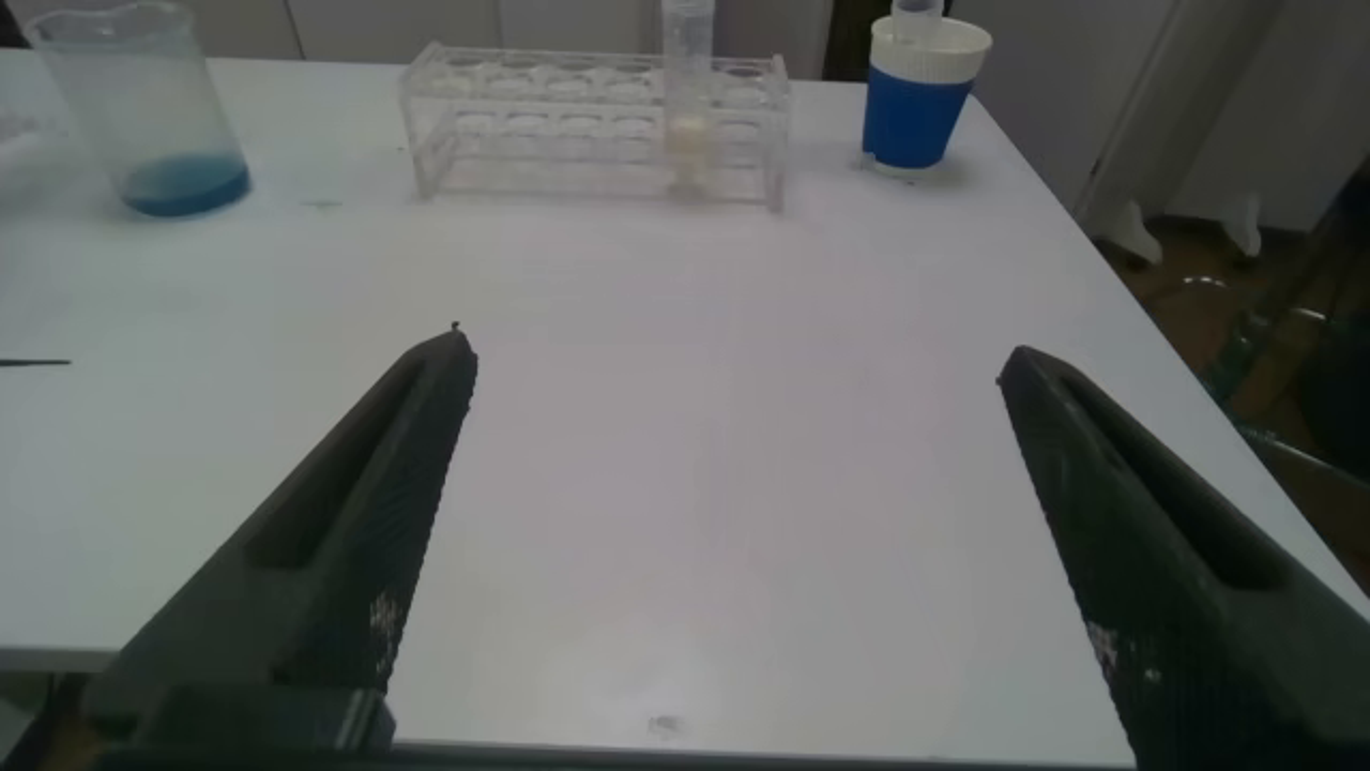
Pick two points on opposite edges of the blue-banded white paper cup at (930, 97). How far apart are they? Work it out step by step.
Physical size ≈ 6.5 cm
Endpoints: (867, 93), (965, 100)
Apparent size = sqrt((965 - 867)^2 + (100 - 93)^2) = 98 px
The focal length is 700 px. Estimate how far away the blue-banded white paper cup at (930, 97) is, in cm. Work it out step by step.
Depth = focal length * physical size / apparent size = 700 * 6.5 / 98 = 46.4 cm
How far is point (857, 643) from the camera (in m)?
0.237
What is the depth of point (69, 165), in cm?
47.8
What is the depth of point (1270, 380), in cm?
138.5
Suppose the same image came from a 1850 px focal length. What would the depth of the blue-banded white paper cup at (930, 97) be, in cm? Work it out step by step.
Depth = focal length * physical size / apparent size = 1850 * 6.5 / 98 = 122.7 cm
